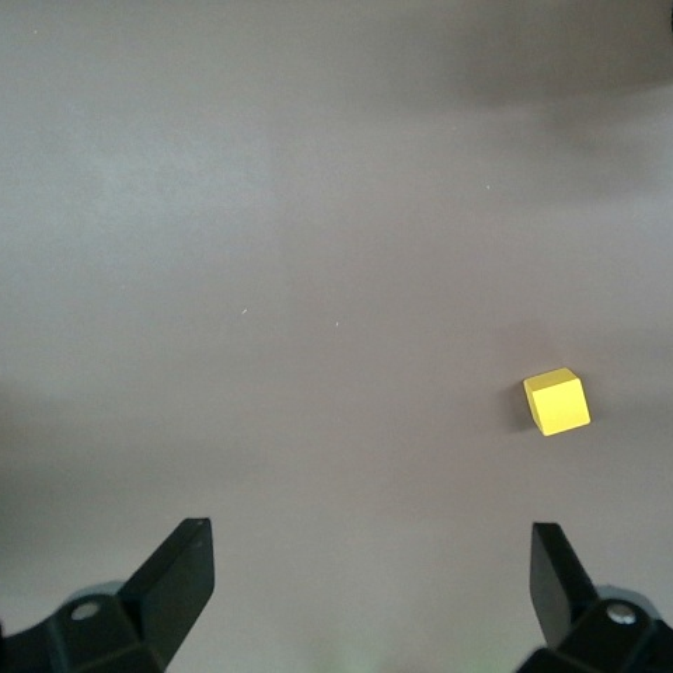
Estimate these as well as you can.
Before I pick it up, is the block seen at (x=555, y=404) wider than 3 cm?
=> Yes
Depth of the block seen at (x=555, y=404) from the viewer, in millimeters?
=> Roughly 547 mm.
